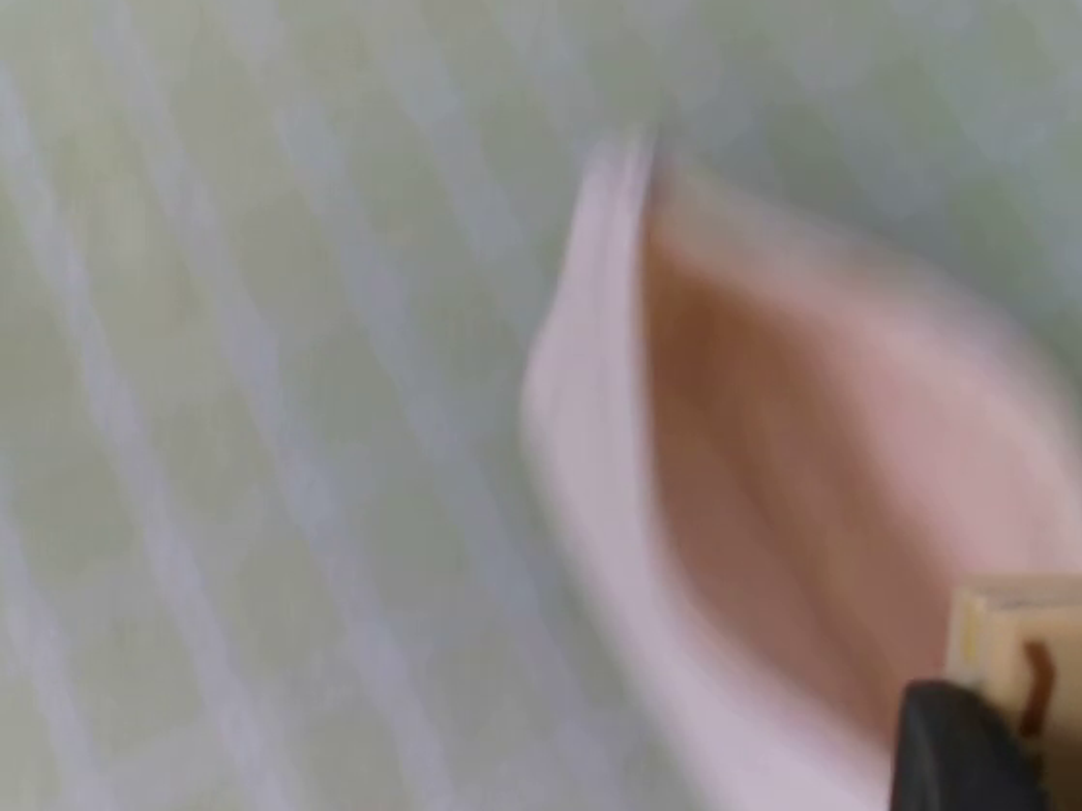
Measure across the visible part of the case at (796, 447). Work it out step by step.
True span ≈ 15.9 cm
Edges: (634, 684), (916, 273)
Span in pixels = √((916 − 634)² + (684 − 273)²) = 498 px
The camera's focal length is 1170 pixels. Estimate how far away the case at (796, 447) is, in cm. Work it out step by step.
Distance = focal length × true span ÷ span in pixels = 1170 × 15.9 ÷ 498 = 37.4 cm
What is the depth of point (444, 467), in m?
0.351
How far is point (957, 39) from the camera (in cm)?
40.0
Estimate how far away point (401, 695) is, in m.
0.332
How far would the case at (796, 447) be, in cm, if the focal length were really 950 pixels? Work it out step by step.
Distance = focal length × true span ÷ span in pixels = 950 × 15.9 ÷ 498 = 30.3 cm
